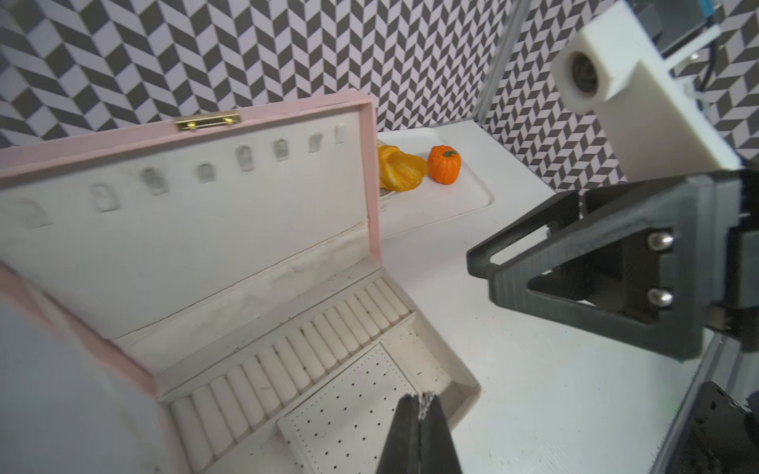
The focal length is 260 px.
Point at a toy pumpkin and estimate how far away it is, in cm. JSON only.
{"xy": [444, 162], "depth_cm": 53.2}
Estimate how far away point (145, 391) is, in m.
0.229
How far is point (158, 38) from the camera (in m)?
0.337
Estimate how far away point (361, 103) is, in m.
0.223
